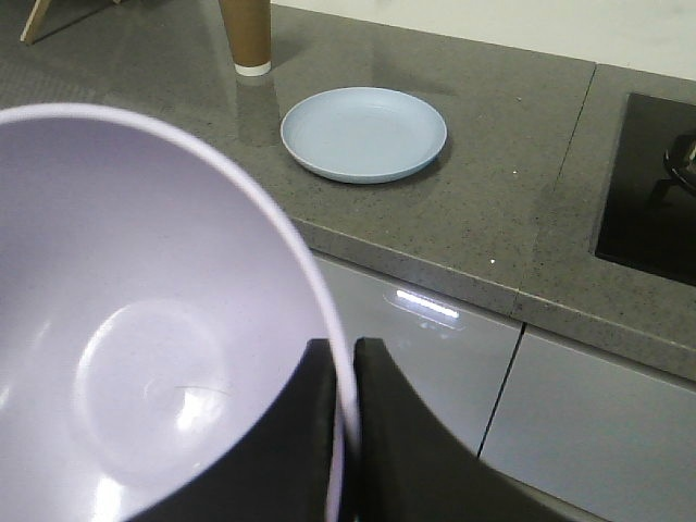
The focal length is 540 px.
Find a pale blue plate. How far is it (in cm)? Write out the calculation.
Location: (353, 135)
Endpoints: (282, 135), (446, 135)
Apparent size = 446 − 282 = 164 px
Actual size ≈ 21.8 cm
Depth = focal length × actual size ÷ apparent size = 540 × 21.8 ÷ 164 = 71.8 cm
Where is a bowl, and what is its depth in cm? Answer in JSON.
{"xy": [165, 299], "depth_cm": 16.1}
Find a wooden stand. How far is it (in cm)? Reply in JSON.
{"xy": [35, 22], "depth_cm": 97.8}
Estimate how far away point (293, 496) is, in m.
0.062
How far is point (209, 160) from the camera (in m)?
0.114
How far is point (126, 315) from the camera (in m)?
0.162
